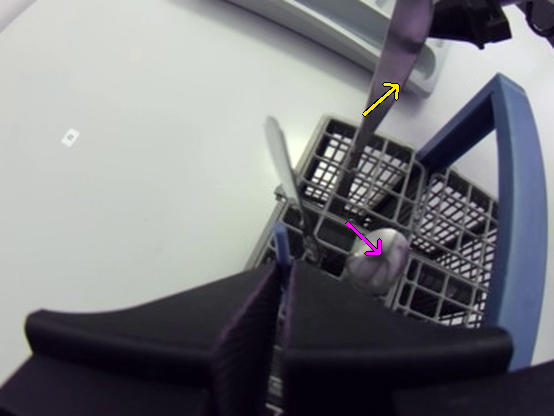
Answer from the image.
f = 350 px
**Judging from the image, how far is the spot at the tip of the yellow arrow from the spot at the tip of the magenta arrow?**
80 mm.

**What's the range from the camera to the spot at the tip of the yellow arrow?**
152 mm.

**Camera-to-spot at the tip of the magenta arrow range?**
154 mm.

